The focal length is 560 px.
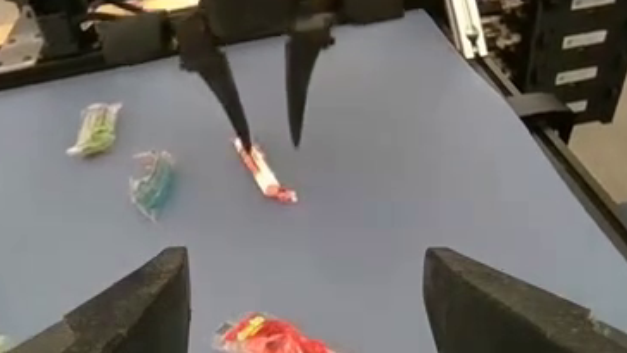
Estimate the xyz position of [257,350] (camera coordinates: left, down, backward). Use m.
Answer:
(0.029, 0.087, -0.278)

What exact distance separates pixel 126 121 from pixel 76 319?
424 millimetres

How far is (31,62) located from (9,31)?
117 mm

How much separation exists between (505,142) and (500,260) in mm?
106

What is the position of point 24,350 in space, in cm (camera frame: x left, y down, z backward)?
(3.4, 2.1, -6.3)

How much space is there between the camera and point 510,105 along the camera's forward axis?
0.426m

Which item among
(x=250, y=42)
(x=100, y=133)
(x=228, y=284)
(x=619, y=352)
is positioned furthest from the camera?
(x=250, y=42)

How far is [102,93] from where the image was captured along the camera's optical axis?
51.2 centimetres

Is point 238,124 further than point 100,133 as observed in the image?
No

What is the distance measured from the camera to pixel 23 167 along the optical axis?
17.04 inches

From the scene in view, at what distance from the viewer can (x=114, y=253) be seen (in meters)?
0.349

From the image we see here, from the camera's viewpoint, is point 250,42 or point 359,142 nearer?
point 359,142

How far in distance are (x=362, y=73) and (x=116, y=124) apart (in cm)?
21.6

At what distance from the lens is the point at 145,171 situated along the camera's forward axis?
1.272 feet

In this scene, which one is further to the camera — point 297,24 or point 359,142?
point 359,142

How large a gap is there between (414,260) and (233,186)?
13.6 centimetres

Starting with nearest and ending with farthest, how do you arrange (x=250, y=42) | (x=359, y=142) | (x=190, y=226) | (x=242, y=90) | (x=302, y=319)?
(x=302, y=319) → (x=190, y=226) → (x=359, y=142) → (x=242, y=90) → (x=250, y=42)

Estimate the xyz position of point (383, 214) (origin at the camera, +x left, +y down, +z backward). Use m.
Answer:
(-0.042, 0.024, -0.354)

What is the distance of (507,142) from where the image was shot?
39.3cm

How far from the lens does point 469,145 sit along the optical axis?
397 mm

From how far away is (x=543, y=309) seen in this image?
3.16 inches

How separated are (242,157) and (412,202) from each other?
0.415 feet

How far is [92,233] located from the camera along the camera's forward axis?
0.365 m
